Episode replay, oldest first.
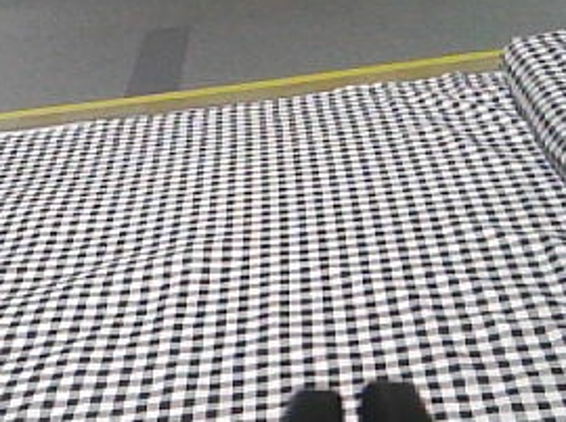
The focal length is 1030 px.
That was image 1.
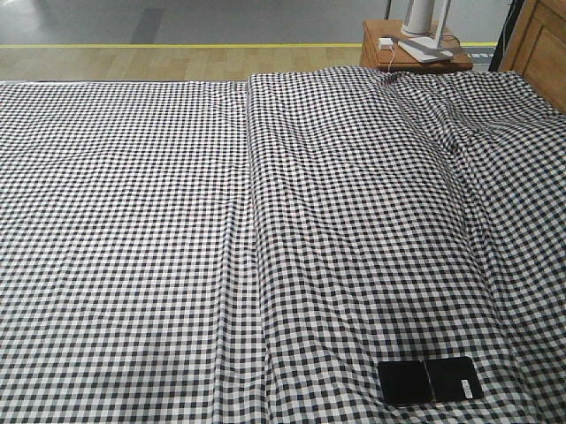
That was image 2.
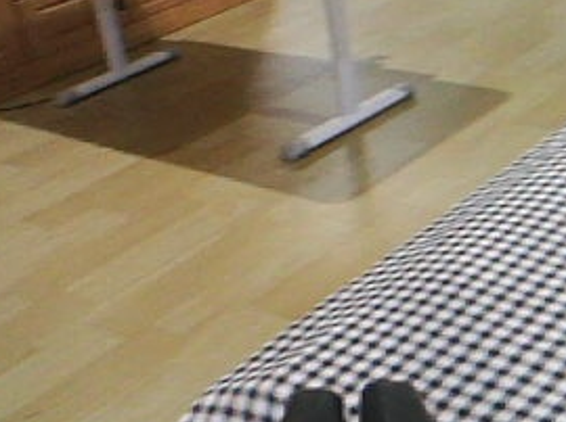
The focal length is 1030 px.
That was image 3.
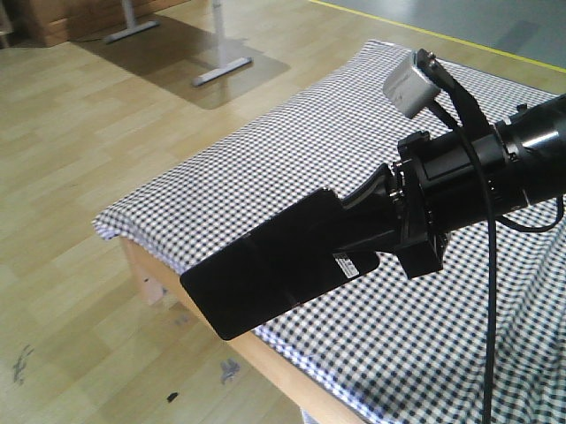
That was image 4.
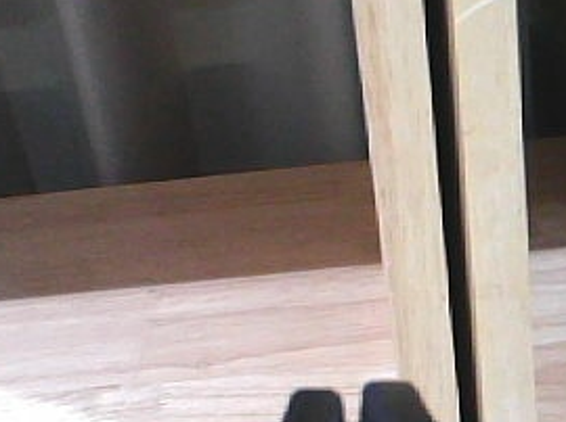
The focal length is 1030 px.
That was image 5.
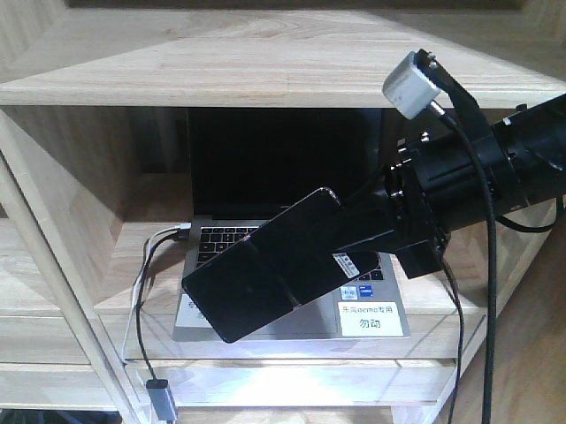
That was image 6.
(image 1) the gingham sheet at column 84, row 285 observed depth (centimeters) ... 110.3
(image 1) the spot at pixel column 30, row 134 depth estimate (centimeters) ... 154.5
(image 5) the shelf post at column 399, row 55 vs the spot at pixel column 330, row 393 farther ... shelf post at column 399, row 55
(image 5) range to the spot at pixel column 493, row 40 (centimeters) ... 27.0
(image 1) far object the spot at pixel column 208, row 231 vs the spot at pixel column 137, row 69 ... spot at pixel column 137, row 69
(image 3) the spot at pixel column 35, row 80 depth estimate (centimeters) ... 351.8
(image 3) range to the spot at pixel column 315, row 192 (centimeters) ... 246.8
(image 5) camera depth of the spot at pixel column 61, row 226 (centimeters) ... 59.0
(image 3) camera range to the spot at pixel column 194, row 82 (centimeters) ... 335.5
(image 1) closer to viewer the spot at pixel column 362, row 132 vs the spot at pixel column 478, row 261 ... spot at pixel column 478, row 261
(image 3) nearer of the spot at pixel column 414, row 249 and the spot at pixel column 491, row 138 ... spot at pixel column 414, row 249
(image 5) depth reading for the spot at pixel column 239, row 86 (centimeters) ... 67.7
